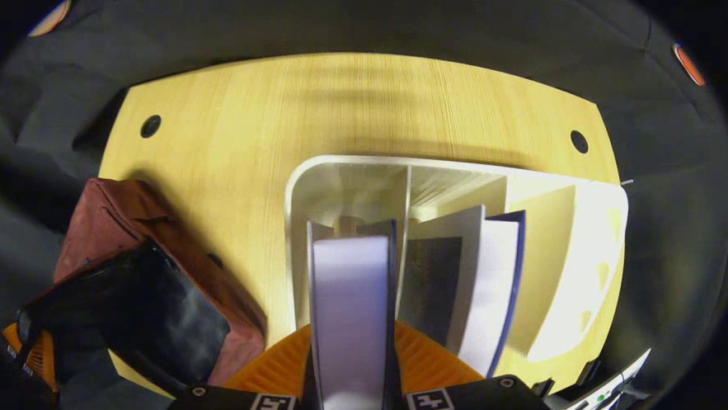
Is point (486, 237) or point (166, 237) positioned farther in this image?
point (166, 237)

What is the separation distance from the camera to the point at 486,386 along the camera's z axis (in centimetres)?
6.4

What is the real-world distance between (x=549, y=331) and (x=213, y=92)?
60.8 centimetres

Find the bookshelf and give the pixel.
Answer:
[571, 244]

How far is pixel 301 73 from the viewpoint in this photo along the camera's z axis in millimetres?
380

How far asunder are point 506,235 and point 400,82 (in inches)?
13.66

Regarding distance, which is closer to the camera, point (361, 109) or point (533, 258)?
point (533, 258)

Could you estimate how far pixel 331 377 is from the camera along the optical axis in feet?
0.324

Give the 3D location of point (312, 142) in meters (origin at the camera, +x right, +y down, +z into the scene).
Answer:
(-0.071, -0.101, 0.362)

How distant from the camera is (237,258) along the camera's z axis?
1.098 feet

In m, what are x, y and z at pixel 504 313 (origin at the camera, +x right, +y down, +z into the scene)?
(0.081, 0.067, 0.123)

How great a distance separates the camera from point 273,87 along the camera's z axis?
37.5cm

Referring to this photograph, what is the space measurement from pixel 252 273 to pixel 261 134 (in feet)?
0.751

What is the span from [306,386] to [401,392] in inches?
1.45

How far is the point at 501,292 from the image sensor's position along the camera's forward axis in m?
0.126

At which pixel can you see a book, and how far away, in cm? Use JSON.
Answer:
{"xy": [350, 327], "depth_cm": 10.8}

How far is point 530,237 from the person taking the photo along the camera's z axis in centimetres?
25.1

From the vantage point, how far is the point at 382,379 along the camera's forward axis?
0.100 meters

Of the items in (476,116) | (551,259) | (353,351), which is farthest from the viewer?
(476,116)
